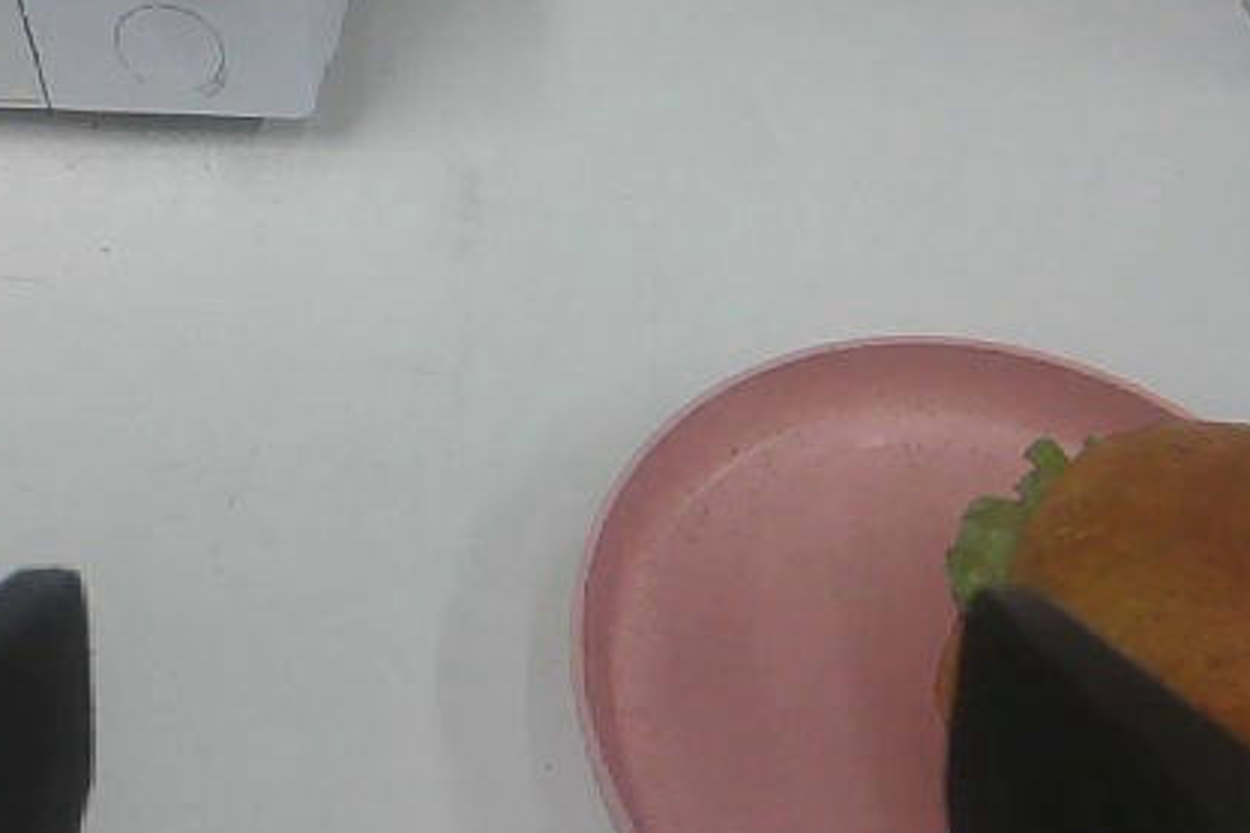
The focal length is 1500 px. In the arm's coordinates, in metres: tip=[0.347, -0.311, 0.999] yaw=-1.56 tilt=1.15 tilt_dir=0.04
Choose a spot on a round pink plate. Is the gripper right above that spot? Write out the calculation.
Round pink plate: at (777, 651)
Spot straight below the gripper: below the picture
Gap right in the picture: about 0.056 m
Gap up in the picture: about 0.140 m
Picture right, in the arm's axes = (cos(yaw), sin(yaw)) = (cos(-1.56), sin(-1.56)) = (0.011, -1.000)
Picture up, in the arm's axes = (-sin(yaw), cos(yaw)) = (1.000, 0.011)
Move = gap right * picture right + gap up * picture up = 0.056 * (0.011, -1.000) + 0.140 * (1.000, 0.011) = (0.141, -0.054) m
New position = tip + move = (0.347, -0.311) + (0.141, -0.054) = (0.488, -0.365) m
Length of the move = sqrt(0.141^2 + (-0.054)^2) = 0.151 m
Lined up (within 0.02 m)? 0.151 >= 0.02, so no
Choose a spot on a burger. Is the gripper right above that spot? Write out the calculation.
Burger: at (1242, 603)
Spot straight below the gripper: below the picture
Gap right in the picture: about 0.120 m
Gap up in the picture: about 0.084 m
Picture right, in the arm's axes = (cos(yaw), sin(yaw)) = (cos(-1.56), sin(-1.56)) = (0.011, -1.000)
Picture up, in the arm's axes = (-sin(yaw), cos(yaw)) = (1.000, 0.011)
Move = gap right * picture right + gap up * picture up = 0.120 * (0.011, -1.000) + 0.084 * (1.000, 0.011) = (0.085, -0.119) m
New position = tip + move = (0.347, -0.311) + (0.085, -0.119) = (0.432, -0.430) m
Length of the move = sqrt(0.085^2 + (-0.119)^2) = 0.146 m
Lined up (within 0.02 m)? 0.146 >= 0.02, so no
